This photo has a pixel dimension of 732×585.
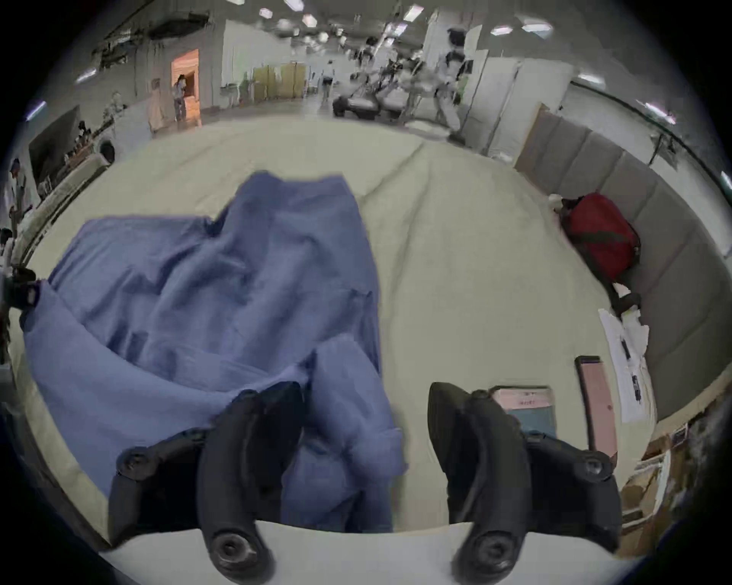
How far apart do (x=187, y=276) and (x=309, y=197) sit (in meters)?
0.153

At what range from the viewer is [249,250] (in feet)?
0.561

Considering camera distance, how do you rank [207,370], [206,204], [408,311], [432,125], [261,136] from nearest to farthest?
1. [207,370]
2. [408,311]
3. [206,204]
4. [261,136]
5. [432,125]

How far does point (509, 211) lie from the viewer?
1.174 ft

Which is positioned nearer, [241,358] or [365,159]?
[241,358]

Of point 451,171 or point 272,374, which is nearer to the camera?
point 272,374

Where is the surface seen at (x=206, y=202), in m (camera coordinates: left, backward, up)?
(0.209, -0.217, 0.119)

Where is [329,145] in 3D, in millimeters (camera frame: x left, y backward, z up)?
(79, -397, 322)

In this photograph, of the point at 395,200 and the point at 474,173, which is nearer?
the point at 395,200

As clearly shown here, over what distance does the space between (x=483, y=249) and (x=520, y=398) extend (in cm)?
18.3

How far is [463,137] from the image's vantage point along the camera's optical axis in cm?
176.9

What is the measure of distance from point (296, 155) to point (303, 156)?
0.057 feet

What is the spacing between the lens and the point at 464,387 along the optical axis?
13.9cm

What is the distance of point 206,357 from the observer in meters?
0.118

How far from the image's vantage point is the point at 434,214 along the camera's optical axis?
27.2 cm

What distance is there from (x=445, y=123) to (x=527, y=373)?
8.481 ft

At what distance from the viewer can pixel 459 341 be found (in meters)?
0.162

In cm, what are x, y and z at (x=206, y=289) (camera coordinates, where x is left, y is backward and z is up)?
(12.9, -14.4, 0.3)

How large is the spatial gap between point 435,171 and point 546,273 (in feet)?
0.960

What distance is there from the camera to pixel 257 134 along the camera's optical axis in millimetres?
433

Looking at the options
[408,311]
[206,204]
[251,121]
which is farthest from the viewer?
[251,121]

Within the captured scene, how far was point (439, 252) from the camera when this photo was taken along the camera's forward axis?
0.224 metres

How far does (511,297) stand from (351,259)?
0.178 meters
